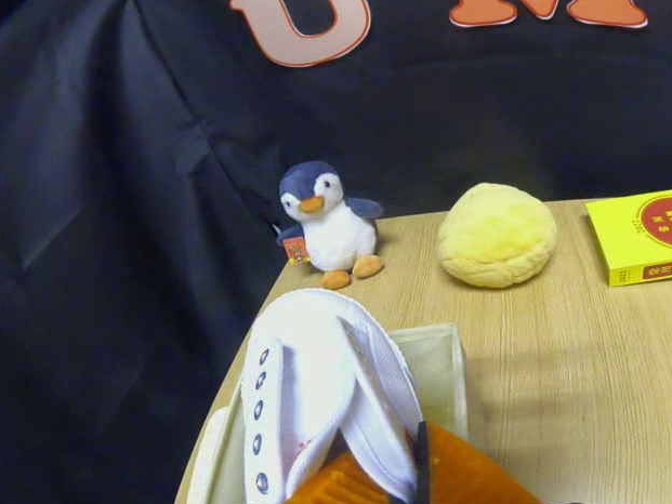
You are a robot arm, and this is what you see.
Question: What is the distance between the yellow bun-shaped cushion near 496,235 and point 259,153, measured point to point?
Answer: roughly 67.0 cm

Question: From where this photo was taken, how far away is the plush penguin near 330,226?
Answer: It's about 55.1 cm away.

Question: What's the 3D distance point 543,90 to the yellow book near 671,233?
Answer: It comes to 35.5 cm.

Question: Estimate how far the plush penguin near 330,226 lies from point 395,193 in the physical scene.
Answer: Best guess: 29.8 cm.

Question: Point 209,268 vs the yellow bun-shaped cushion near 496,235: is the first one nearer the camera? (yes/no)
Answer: No.

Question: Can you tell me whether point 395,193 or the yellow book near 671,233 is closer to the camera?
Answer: Should be the yellow book near 671,233.

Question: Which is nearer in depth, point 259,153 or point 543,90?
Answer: Looks like point 543,90.

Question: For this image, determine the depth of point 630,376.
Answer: Somewhere near 26.4 cm.

